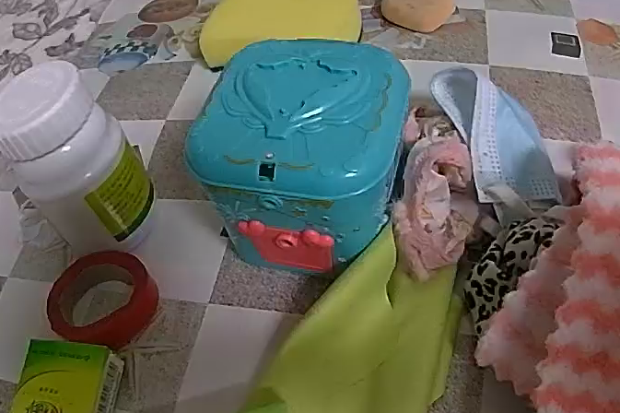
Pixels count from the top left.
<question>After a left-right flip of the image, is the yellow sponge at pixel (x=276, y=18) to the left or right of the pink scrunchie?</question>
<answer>Right</answer>
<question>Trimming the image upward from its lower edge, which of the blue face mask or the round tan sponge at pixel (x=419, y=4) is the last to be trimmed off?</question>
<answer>The round tan sponge</answer>
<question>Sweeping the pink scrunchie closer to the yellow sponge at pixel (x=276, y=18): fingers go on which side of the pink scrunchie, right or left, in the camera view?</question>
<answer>Right</answer>
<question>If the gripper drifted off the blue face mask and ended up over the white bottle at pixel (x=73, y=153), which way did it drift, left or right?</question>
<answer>Left</answer>
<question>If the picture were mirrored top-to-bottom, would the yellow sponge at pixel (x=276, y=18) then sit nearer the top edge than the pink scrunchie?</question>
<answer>No</answer>
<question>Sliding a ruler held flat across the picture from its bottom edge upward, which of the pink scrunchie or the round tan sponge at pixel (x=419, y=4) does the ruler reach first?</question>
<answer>The pink scrunchie</answer>
